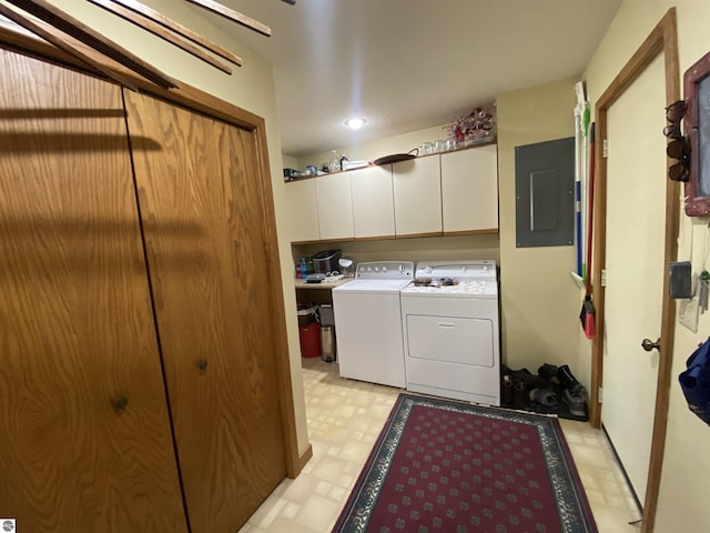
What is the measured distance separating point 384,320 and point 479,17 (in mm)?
1991

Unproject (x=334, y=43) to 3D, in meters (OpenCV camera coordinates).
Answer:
(-0.10, -1.10, 1.50)

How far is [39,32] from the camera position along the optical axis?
0.53 metres

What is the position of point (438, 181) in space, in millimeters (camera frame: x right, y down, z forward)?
(718, -727, 2594)

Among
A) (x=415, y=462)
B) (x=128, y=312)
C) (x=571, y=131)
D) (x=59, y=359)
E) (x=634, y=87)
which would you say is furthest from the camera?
(x=571, y=131)

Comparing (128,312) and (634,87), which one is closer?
(128,312)

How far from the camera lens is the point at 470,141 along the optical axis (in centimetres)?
244

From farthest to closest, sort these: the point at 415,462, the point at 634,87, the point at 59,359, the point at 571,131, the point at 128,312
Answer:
the point at 571,131 → the point at 415,462 → the point at 634,87 → the point at 128,312 → the point at 59,359

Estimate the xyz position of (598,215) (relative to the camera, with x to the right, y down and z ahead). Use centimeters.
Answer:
(137, -28, 170)

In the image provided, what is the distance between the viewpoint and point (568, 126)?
2094 mm

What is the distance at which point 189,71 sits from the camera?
1.20 meters

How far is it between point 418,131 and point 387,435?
262 centimetres

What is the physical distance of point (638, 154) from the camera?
51.4 inches

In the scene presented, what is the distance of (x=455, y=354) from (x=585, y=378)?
866 mm

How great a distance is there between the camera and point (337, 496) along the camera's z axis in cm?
160

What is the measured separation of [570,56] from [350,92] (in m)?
1.31

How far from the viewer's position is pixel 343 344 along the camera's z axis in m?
2.77

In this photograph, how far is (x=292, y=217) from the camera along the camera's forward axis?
11.0ft

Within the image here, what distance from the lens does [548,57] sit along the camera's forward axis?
1.75 metres

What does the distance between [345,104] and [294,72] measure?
0.54 metres

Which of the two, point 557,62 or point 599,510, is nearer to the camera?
point 599,510

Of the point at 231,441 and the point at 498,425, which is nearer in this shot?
the point at 231,441

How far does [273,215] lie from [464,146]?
175 cm
